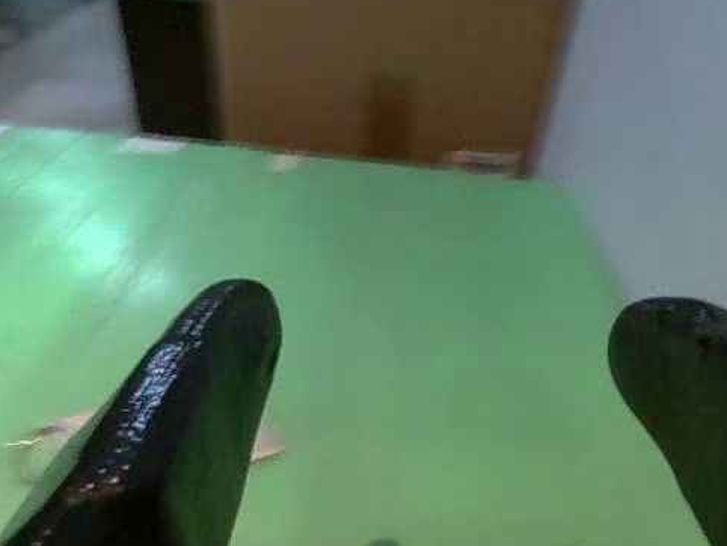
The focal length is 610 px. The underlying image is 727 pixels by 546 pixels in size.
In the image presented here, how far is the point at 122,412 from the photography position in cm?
6.5

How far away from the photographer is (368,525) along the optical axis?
0.751 ft

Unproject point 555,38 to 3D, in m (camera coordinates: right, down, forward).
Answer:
(0.177, -0.216, 0.554)

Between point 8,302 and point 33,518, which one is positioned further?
point 8,302

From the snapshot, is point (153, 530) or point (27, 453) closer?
point (153, 530)

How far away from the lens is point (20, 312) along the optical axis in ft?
1.032

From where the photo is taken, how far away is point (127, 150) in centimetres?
50.1

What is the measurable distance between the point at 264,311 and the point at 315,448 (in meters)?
0.174

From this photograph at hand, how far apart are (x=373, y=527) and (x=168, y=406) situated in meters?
0.185

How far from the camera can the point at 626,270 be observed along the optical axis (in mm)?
375

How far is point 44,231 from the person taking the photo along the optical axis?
38.6 centimetres

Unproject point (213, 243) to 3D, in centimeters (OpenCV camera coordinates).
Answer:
(-9.3, -1.8, 39.0)

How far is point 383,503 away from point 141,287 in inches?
7.34

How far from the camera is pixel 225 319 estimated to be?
83 mm

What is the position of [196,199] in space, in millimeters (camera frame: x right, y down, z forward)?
(-116, -51, 438)

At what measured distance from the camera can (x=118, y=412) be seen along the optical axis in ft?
0.212

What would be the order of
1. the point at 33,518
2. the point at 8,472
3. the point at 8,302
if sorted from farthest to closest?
the point at 8,302
the point at 8,472
the point at 33,518

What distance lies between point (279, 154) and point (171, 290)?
0.206 metres

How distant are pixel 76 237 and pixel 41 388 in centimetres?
13.8

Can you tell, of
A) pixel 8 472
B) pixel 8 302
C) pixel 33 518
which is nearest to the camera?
pixel 33 518

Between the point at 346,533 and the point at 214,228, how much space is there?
9.35 inches

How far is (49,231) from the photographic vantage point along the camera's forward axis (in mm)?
387
